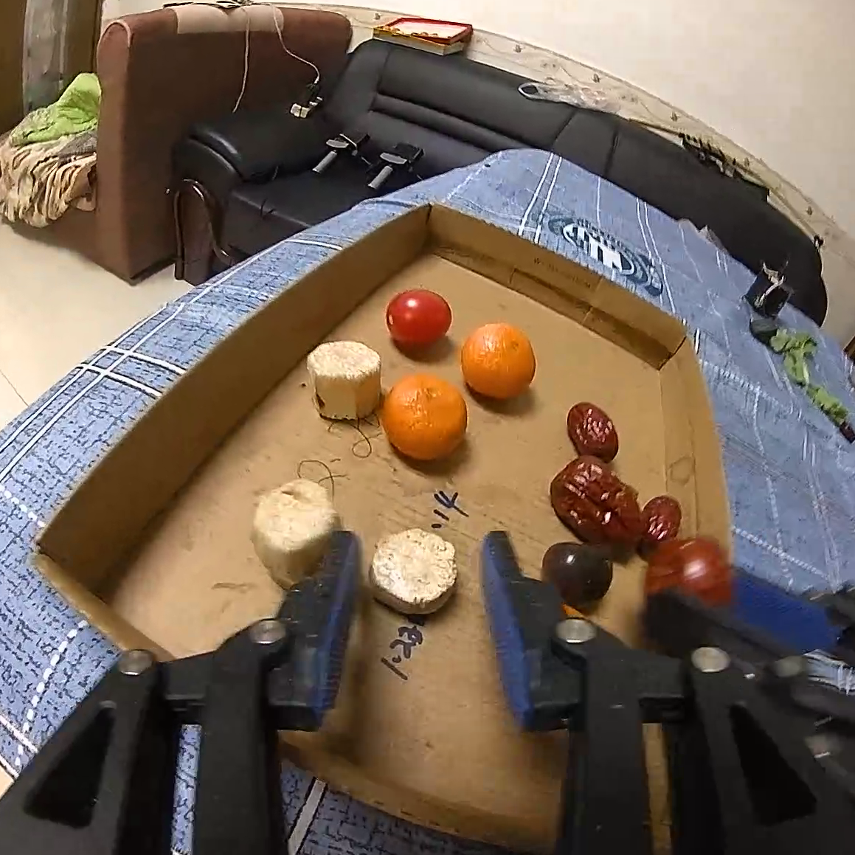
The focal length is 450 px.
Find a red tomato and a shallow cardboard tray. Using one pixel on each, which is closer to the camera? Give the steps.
Red tomato: at (419, 317), depth ≈ 20.8 cm
Shallow cardboard tray: at (248, 343), depth ≈ 16.4 cm
Compare the depths: 16.4 < 20.8
Closer to the camera: shallow cardboard tray
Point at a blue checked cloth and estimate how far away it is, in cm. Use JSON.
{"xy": [56, 446], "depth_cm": 13.5}
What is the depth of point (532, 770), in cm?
11.0
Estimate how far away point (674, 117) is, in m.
1.092
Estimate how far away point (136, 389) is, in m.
0.162
